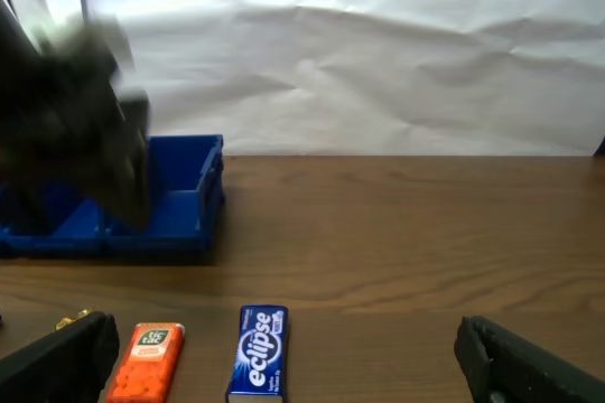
In which direction and by how much should the end effector translate sideways to align with the orange box at (143, 375)? No need to be exact. Reply in plain English.
My estimate is 104 mm left.
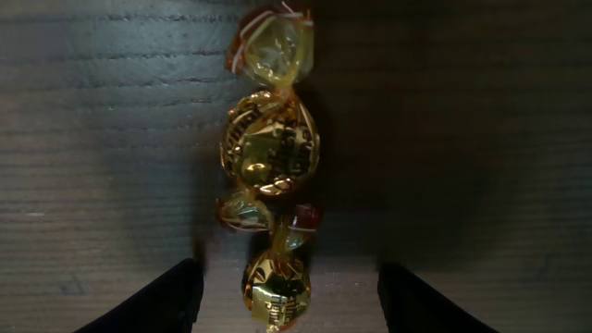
In which direction and by how much should the end effector translate sideways to align with the gold foil candy at (270, 146)? No need to be exact. Reply in plain English.
My estimate is 5 mm left.
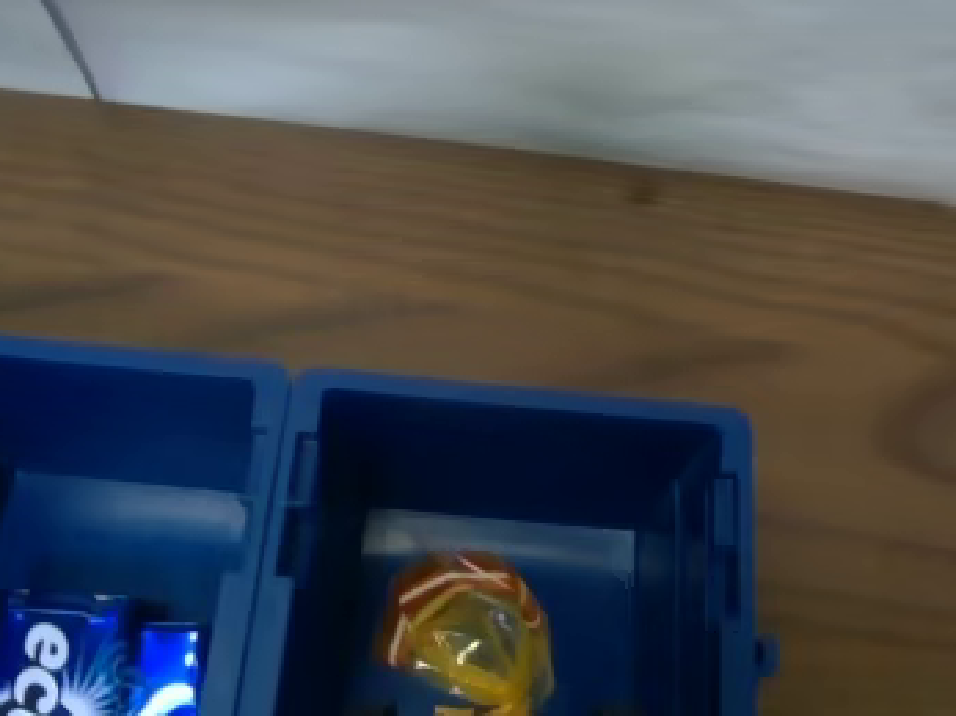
In which direction and by how much should the end effector translate sideways to align with the blue tray at (585, 483)? No need to be exact. Reply in plain English.
My estimate is 17 mm right.
